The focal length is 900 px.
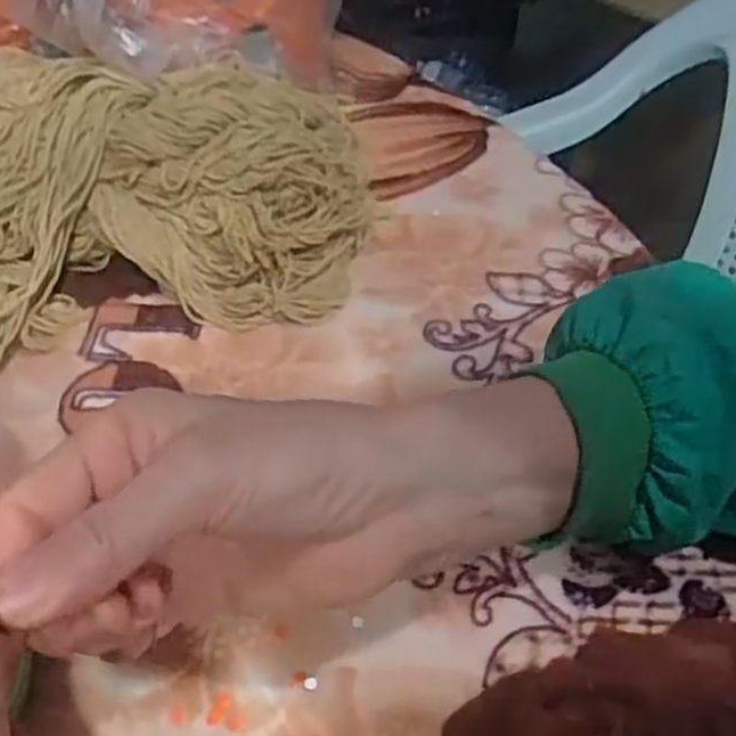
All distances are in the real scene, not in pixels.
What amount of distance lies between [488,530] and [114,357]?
25.6 cm

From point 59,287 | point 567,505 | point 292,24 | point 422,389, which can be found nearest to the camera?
point 567,505

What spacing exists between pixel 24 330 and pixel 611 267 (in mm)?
320

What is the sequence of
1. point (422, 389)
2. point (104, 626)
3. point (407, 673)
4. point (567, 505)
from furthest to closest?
point (422, 389)
point (407, 673)
point (567, 505)
point (104, 626)

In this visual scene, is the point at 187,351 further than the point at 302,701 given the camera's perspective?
Yes

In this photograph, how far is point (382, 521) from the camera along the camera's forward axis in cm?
26.5

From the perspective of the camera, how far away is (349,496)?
0.253 m

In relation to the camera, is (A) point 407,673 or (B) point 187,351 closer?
(A) point 407,673

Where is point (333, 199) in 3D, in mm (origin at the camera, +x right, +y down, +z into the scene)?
(-17, -86, 475)

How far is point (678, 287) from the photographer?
35.6 centimetres

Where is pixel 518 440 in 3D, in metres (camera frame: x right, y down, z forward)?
(0.050, 0.024, 0.292)

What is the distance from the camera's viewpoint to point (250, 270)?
0.479 metres

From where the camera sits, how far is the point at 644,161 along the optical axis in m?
1.464

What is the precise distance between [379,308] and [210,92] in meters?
0.141

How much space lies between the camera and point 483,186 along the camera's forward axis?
575mm

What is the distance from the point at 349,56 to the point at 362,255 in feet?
0.720

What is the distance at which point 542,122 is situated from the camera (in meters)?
0.939

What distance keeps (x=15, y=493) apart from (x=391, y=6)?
160.4 cm

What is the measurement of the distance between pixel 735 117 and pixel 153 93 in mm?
640

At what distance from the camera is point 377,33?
173.5cm

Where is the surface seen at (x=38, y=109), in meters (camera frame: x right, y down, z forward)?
(-0.170, -0.132, 0.486)

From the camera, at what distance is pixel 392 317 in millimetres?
493

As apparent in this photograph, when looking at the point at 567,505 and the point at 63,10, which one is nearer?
the point at 567,505
